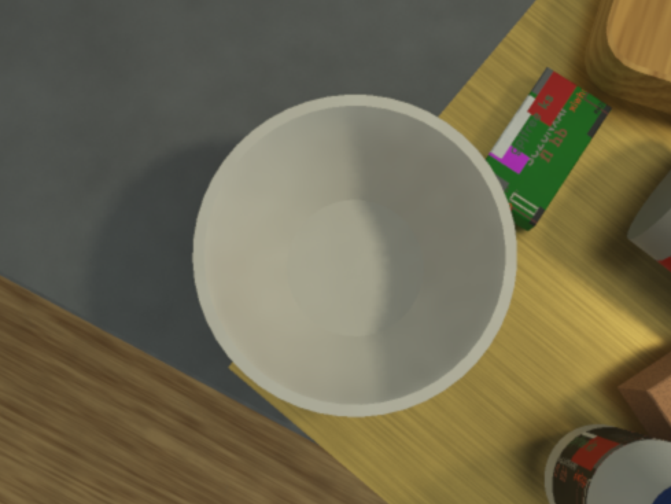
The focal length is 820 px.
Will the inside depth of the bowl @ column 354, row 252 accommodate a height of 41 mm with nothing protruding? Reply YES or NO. YES
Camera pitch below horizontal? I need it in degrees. 83
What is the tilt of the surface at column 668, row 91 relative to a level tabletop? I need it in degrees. 90
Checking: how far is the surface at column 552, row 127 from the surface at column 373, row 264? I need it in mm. 103
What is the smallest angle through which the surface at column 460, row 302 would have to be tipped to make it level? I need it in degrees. 58
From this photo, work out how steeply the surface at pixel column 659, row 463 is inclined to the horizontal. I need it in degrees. 61
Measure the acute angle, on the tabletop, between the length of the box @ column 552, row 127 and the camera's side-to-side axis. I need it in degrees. 56
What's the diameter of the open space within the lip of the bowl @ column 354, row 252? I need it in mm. 119
